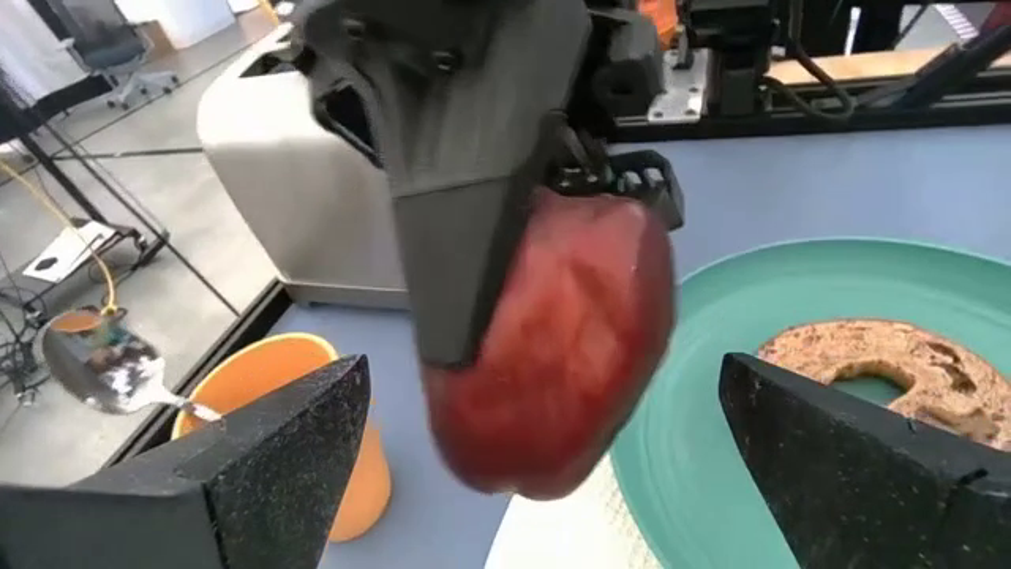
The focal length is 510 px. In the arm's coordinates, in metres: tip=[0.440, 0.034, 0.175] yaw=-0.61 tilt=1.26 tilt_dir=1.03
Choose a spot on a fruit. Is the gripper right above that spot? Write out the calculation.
Fruit: pixel (531, 410)
Where the gripper would land: (556, 378)
Offset right in the image ≈ -0.006 m
Offset up in the image ≈ -0.009 m
Image right, in the arm's axes = (cos(yaw), sin(yaw)) = (cos(-0.61), sin(-0.61)) = (0.820, -0.573)
Image up, in the arm's axes = (-sin(yaw), cos(yaw)) = (0.573, 0.820)
Move = offset right * image right + offset up * image up = -0.006 * (0.820, -0.573) + (-0.009) * (0.573, 0.820) = (-0.010, -0.004) m
Target = tip + move = (0.440, 0.034) + (-0.010, -0.004) = (0.430, 0.030) m
Distance to move = sqrt((-0.010)^2 + (-0.004)^2) = 0.011 m
Lined up (within 0.02 m)? 0.011 < 0.02, so yes
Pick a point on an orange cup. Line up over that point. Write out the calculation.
Orange cup: pixel (275, 361)
Where the gripper would land: (556, 378)
Offset right in the image ≈ -0.155 m
Offset up in the image ≈ 0.111 m
Image right, in the arm's axes = (cos(yaw), sin(yaw)) = (cos(-0.61), sin(-0.61)) = (0.820, -0.573)
Image up, in the arm's axes = (-sin(yaw), cos(yaw)) = (0.573, 0.820)
Move = offset right * image right + offset up * image up = -0.155 * (0.820, -0.573) + 0.111 * (0.573, 0.820) = (-0.063, 0.180) m
Target = tip + move = (0.440, 0.034) + (-0.063, 0.180) = (0.377, 0.214) m
Distance to move = sqrt((-0.063)^2 + 0.180^2) = 0.191 m
Lined up already (within 0.02 m)? 0.191 >= 0.02, so no
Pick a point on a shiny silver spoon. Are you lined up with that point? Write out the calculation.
Shiny silver spoon: pixel (106, 364)
Where the gripper would land: (556, 378)
Offset right in the image ≈ -0.200 m
Offset up in the image ≈ 0.078 m
Image right, in the arm's axes = (cos(yaw), sin(yaw)) = (cos(-0.61), sin(-0.61)) = (0.820, -0.573)
Image up, in the arm's axes = (-sin(yaw), cos(yaw)) = (0.573, 0.820)
Move = offset right * image right + offset up * image up = -0.200 * (0.820, -0.573) + 0.078 * (0.573, 0.820) = (-0.119, 0.179) m
Target = tip + move = (0.440, 0.034) + (-0.119, 0.179) = (0.321, 0.213) m
Distance to move = sqrt((-0.119)^2 + 0.179^2) = 0.215 m
Lined up (within 0.02 m)? 0.215 >= 0.02, so no
